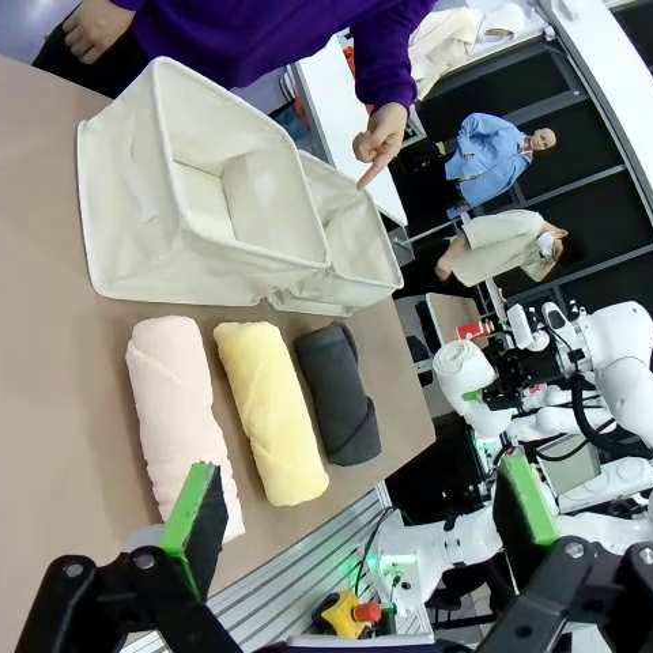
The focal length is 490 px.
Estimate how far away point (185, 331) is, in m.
0.446
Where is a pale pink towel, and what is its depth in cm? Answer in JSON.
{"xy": [181, 434], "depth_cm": 40.8}
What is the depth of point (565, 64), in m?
3.886
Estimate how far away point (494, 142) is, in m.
2.899
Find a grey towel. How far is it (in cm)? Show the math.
Position in the image: (325, 350)
Edges: (321, 329), (359, 462)
Span in the image = sqrt((359 - 321)^2 + (462 - 329)^2) = 138 px
Physical span: about 20.2 cm
Distance = focal length * physical span / span in the image = 490 * 20.2 / 138 = 71.7 cm
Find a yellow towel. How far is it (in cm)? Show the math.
Position in the image: (253, 353)
Edges: (244, 323), (302, 501)
Span in the image = sqrt((302 - 244)^2 + (501 - 323)^2) = 187 px
Physical span: about 21.2 cm
Distance = focal length * physical span / span in the image = 490 * 21.2 / 187 = 55.6 cm
